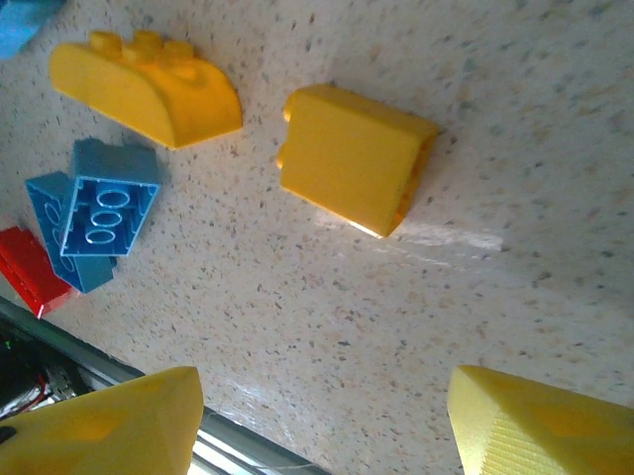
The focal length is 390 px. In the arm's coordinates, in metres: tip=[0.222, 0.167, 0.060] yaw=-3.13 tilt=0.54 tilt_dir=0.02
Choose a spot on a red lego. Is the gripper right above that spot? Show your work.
Red lego: at (25, 266)
Where the gripper would land: (402, 282)
Gap right in the image ≈ -0.276 m
Gap up in the image ≈ -0.067 m, ignoring height (the point only appears above the landing spot because of the viewpoint)
Image right, in the arm's axes = (cos(yaw), sin(yaw)) = (cos(-3.13), sin(-3.13)) = (-1.000, -0.012)
Image up, in the arm's axes = (-sin(yaw), cos(yaw)) = (0.012, -1.000)
Move = gap right × image right + gap up × image up = -0.276 × (-1.000, -0.012) + (-0.067) × (0.012, -1.000) = (0.275, 0.070) m
Target = tip + move = (0.222, 0.167) + (0.275, 0.070) = (0.497, 0.237) m
Length of the move = √(0.275² + 0.070²) = 0.284 m
Lined up (within 0.02 m)? 0.284 ≥ 0.02, so no
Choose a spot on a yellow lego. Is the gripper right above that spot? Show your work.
Yellow lego: at (149, 83)
Where the gripper would land: (402, 282)
Gap right in the image ≈ -0.071 m
Gap up in the image ≈ 0.064 m
Image right, in the arm's axes = (cos(yaw), sin(yaw)) = (cos(-3.13), sin(-3.13)) = (-1.000, -0.012)
Image up, in the arm's axes = (-sin(yaw), cos(yaw)) = (0.012, -1.000)
Move = gap right × image right + gap up × image up = -0.071 × (-1.000, -0.012) + 0.064 × (0.012, -1.000) = (0.072, -0.063) m
Target = tip + move = (0.222, 0.167) + (0.072, -0.063) = (0.294, 0.104) m
Length of the move = √(0.072² + (-0.063)²) = 0.096 m
Lined up (within 0.02 m)? 0.096 ≥ 0.02, so no
